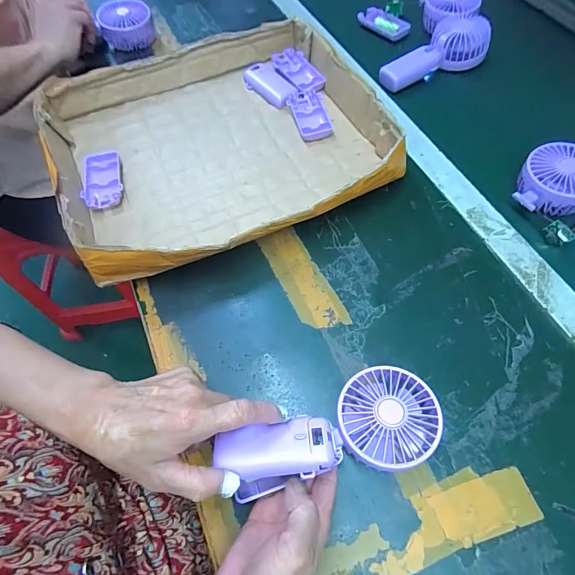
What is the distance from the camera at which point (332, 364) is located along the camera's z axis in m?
0.36

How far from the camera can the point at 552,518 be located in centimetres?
27.3

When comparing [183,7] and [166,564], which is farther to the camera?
[183,7]

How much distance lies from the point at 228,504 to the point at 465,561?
0.20m

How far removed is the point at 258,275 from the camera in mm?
429

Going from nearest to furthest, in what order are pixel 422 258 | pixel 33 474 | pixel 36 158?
pixel 33 474, pixel 422 258, pixel 36 158

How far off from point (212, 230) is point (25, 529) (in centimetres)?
33.3

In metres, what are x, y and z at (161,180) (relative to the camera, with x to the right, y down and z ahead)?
(-0.171, -0.143, 0.522)

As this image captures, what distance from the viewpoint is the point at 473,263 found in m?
0.41

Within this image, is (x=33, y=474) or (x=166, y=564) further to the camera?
(x=166, y=564)

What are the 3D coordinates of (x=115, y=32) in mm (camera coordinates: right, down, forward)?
(-295, -438, 692)

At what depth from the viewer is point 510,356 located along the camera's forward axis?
34.9 cm

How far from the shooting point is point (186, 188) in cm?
51.2

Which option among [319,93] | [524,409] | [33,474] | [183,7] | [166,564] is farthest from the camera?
[183,7]

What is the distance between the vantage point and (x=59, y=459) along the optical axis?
24.0cm

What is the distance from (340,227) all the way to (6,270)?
36.98 inches

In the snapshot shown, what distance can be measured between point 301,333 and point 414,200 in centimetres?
23.4

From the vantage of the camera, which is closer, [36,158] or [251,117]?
[251,117]

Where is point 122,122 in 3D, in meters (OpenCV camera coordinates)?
(-0.250, -0.249, 0.595)

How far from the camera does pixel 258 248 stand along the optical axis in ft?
1.46

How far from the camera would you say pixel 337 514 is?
11.26 inches

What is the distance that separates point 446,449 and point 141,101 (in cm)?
64.4

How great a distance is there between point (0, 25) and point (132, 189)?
1.182ft
